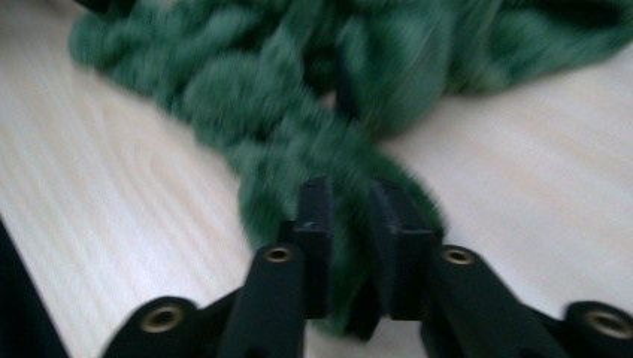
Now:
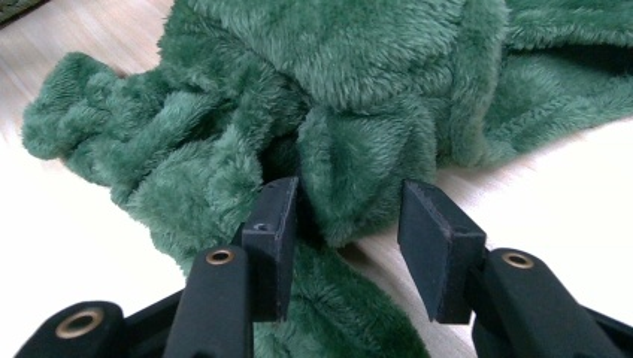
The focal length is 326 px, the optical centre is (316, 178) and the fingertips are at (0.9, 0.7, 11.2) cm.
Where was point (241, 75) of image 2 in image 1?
out of view
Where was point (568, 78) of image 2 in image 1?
[553, 27]
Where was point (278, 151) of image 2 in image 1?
[317, 63]
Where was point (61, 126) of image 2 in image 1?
[109, 38]
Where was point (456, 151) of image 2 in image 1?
[463, 62]
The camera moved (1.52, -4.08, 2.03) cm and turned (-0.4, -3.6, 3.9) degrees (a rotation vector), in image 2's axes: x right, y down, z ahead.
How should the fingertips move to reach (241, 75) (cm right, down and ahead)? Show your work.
Match in image 1: out of view, so can't triangulate
Depth ≈ 12.2 cm
Right of the camera = (x − centre x) × depth / focal length = (241 − 316) × 12.2 / 326 = -2.8 cm
Down from the camera = (y − centre y) × depth / focal length = (75 − 178) × 12.2 / 326 = -3.9 cm
From the fingertips = (right, down, depth) − fingertips = (-2.8, -3.9, 12.2) − (0.9, 0.7, 11.2) = (-3.7, -4.6, 1.0) cm
Between the fingers? no
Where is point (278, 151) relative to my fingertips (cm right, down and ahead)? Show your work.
Match in image 1: (317, 63)
Lens distortion: small
Corrected for the turn = (317, 63) rotated by (0.4, 3.6, -3.9) degrees = (330, 60)
Disparity in y = 60 − 151 = -91 px
Pixels from centre = 60 − 178 = -118 px
Depth = (focal length × move down − pixels from centre × move ahead) / disparity = (326 × (-4.08) − (-118) × 2.03) / (-91) = (-1330.08 − (-239.54)) / (-91) = -1090.54 / (-91) = 12.0 cm
Right of the camera = (x − centre x) × depth / focal length = (278 − 316) × 12.0 / 326 = -1.4 cm
Down from the camera = (y − centre y) × depth / focal length = (151 − 178) × 12.0 / 326 = -1.0 cm
From the fingertips = (right, down, depth) − fingertips = (-1.4, -1.0, 12.0) − (0.9, 0.7, 11.2) = (-2.3, -1.7, 0.8) cm
Between the fingers? maybe
